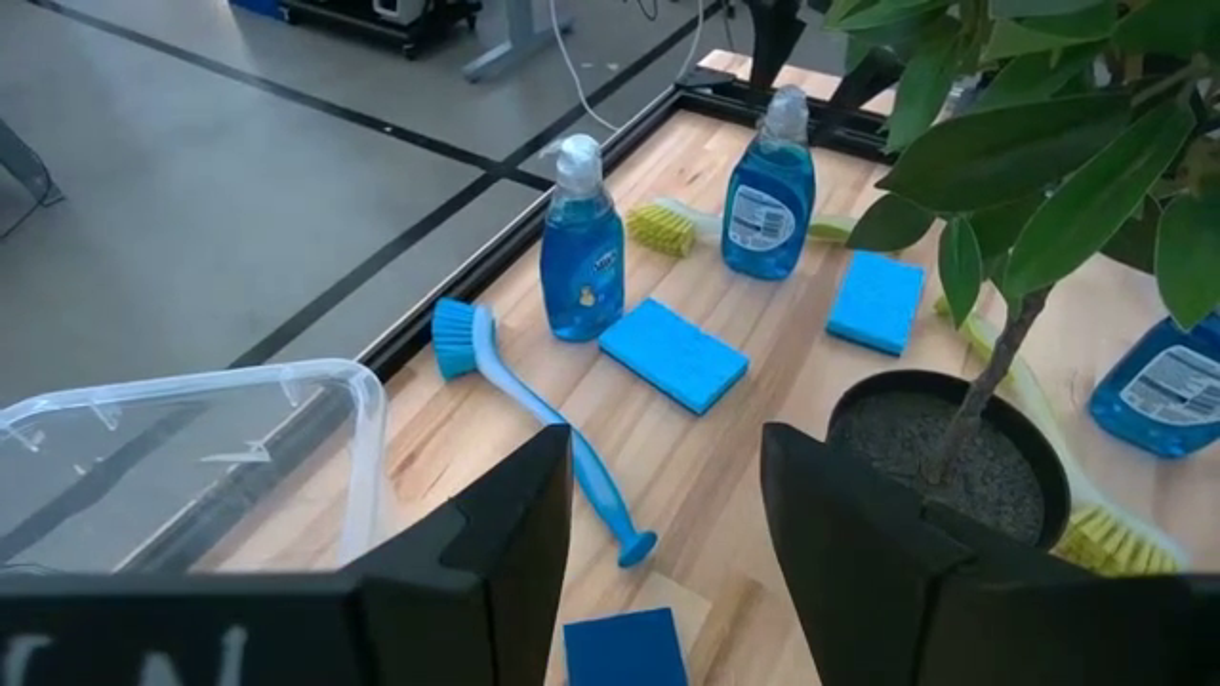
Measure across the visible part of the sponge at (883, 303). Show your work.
True span ~ 6.3 cm
Opposite edges: (840, 289), (914, 313)
Span in pixels = sqrt((914 - 840)**2 + (313 - 289)**2) = 78 px
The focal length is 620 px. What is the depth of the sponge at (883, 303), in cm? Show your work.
Depth = focal length * true span / span in pixels = 620 * 6.3 / 78 = 50.1 cm
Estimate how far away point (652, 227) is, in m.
0.581
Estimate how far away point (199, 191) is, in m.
2.136
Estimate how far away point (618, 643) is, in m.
0.344
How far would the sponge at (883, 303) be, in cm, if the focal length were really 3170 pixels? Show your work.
Depth = focal length * true span / span in pixels = 3170 * 6.3 / 78 = 256.0 cm
